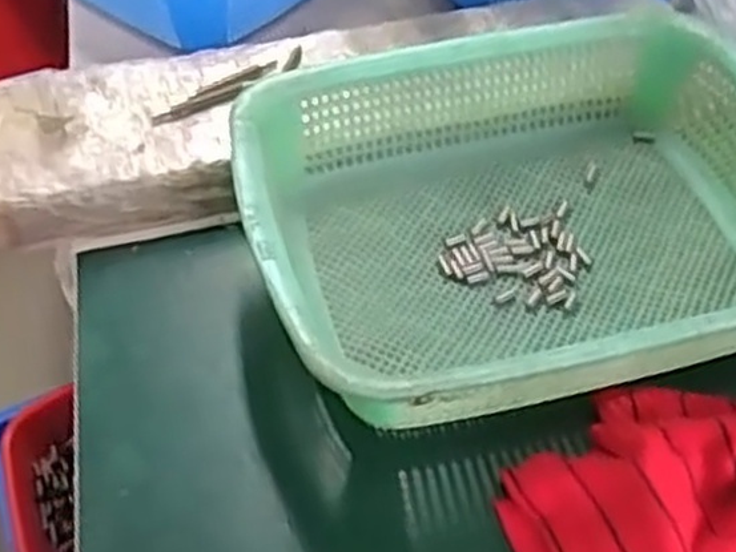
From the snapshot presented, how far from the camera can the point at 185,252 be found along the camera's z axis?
562mm

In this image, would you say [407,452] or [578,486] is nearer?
[578,486]

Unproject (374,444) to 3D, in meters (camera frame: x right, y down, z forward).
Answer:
(0.003, 0.083, 0.495)

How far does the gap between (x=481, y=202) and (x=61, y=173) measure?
0.237 meters

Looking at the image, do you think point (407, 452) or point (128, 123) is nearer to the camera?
point (407, 452)

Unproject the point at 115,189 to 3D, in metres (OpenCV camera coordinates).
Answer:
(-0.140, -0.048, 0.547)

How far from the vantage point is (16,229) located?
53.6 cm

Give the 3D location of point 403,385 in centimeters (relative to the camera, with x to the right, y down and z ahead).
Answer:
(1.5, 4.4, 40.9)

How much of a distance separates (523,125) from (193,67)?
0.676 feet

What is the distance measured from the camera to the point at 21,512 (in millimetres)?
1162

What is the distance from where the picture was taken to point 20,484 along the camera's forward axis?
117.0 centimetres

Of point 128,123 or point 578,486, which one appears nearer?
point 578,486

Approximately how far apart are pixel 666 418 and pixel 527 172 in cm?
17.9

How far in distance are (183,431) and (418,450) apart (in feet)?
0.378

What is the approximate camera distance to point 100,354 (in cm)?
50.9

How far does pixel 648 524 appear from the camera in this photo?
0.422 m

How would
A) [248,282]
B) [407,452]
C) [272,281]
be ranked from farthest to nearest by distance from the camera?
[248,282] → [407,452] → [272,281]

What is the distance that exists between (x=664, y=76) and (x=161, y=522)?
38.1cm

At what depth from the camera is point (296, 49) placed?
604 mm

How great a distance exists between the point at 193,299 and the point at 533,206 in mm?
200

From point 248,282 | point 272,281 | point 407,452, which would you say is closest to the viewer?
point 272,281

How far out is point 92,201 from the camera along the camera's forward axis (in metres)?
0.545

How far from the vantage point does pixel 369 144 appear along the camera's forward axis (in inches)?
22.54
